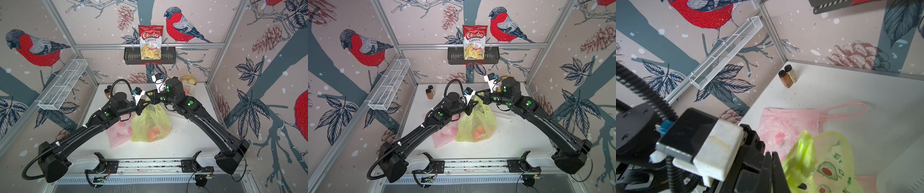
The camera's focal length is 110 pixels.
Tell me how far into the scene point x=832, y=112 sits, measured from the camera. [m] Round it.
About 0.46 m.
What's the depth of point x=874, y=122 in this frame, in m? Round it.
About 0.38 m.
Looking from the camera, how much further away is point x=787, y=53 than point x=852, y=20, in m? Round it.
About 0.40 m.
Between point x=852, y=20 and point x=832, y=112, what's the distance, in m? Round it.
About 0.36 m.
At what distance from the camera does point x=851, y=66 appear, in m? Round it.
About 0.56 m.
